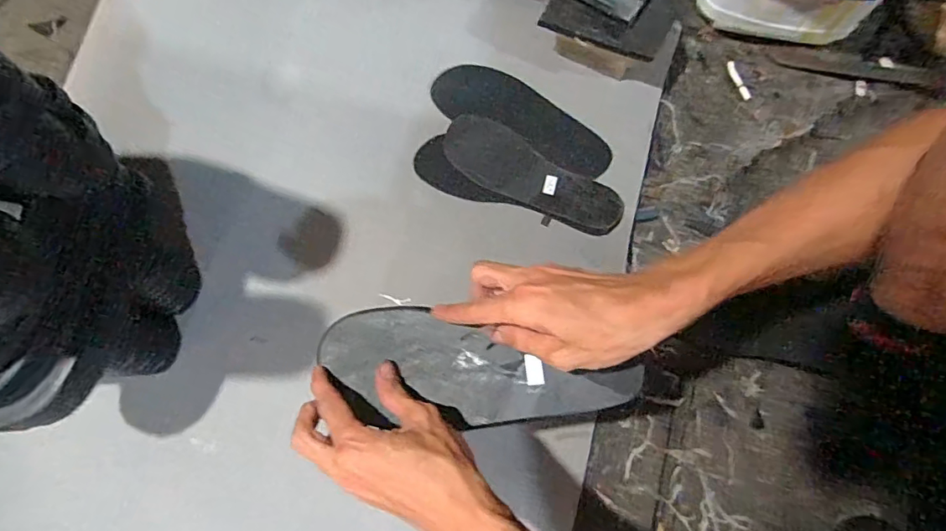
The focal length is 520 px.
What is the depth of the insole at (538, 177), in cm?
62.4
